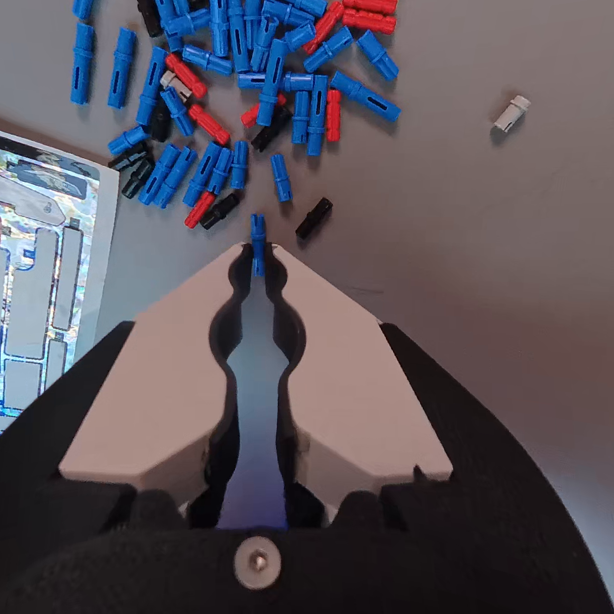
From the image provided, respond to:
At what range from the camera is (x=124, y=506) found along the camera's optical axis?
0.059 meters

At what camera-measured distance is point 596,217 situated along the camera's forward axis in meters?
0.150

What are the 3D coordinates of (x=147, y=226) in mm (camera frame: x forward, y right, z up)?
(148, -62, 31)

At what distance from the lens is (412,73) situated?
129mm

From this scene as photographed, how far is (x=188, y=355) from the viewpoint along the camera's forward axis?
0.277 feet

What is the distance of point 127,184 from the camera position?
5.38 inches

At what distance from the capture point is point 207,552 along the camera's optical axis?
0.051 metres

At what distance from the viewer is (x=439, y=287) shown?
161 mm

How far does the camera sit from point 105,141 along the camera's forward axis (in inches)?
5.27

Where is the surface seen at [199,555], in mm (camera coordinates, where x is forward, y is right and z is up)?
(51, -14, -31)

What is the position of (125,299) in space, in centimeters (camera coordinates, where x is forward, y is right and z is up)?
(16.2, -7.7, 0.3)

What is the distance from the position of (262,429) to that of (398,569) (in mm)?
146

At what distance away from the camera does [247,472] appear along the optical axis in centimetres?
20.5
